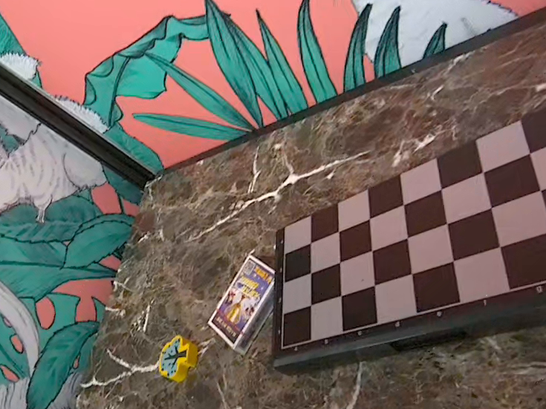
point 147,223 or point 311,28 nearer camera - Point 311,28
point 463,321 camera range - 38 cm
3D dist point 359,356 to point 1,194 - 59 cm
